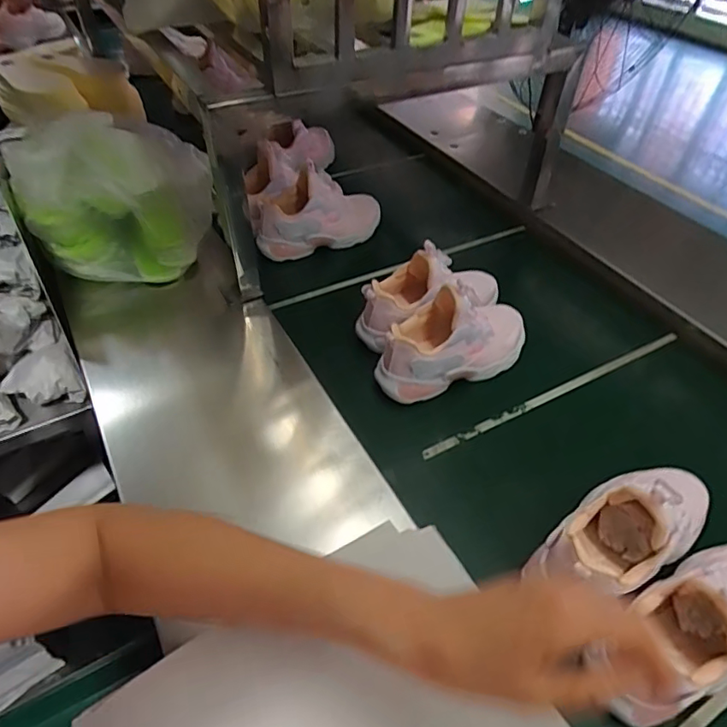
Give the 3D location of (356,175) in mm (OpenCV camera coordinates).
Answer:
(-15, -376, 1061)

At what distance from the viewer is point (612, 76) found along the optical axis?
1476 millimetres

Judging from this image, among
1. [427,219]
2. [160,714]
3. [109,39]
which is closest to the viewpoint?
[160,714]

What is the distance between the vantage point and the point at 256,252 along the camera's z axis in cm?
88.1

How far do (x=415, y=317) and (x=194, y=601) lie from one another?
0.410 meters

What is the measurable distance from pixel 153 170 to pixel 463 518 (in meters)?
0.628

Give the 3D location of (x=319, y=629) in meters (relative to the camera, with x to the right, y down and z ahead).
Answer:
(-0.026, 0.156, 0.310)

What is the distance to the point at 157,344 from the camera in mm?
840

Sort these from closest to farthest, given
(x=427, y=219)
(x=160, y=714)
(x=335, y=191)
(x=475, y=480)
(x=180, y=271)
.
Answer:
1. (x=160, y=714)
2. (x=475, y=480)
3. (x=180, y=271)
4. (x=335, y=191)
5. (x=427, y=219)

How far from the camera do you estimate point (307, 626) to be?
312 mm

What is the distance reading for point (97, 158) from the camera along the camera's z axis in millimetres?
701

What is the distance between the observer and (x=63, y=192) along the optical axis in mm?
663

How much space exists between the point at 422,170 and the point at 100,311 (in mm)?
677

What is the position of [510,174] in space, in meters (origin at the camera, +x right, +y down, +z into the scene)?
(0.380, -0.489, 1.372)

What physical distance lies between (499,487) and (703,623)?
218 millimetres

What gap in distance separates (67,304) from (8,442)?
0.216 meters

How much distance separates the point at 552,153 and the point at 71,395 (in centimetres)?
79.5

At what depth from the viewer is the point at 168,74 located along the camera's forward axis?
74.3cm

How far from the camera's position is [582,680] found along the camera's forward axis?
0.267 m

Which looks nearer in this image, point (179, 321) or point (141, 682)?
point (141, 682)

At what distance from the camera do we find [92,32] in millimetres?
1634

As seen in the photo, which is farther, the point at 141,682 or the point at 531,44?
the point at 531,44
